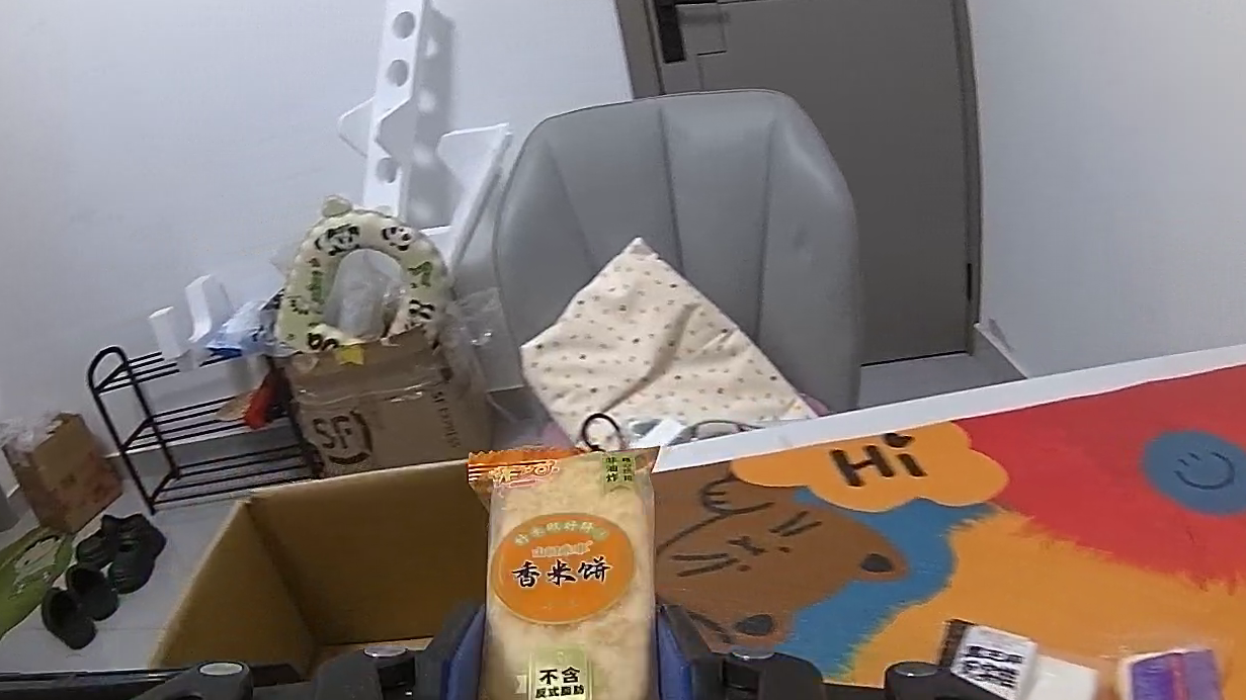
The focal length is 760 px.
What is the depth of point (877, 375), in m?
1.970
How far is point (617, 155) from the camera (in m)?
0.974
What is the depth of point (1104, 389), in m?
0.445
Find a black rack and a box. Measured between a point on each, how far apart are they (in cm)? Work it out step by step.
Black rack: pixel (275, 452), depth: about 206.5 cm
Box: pixel (393, 403), depth: about 173.4 cm
Difference across the image: about 45.5 cm
Depth difference = 206.5 - 173.4 = 33.1 cm
Total distance = sqrt(difference across the image^2 + depth difference^2) = sqrt(45.5^2 + 33.1^2) = 56.3 cm
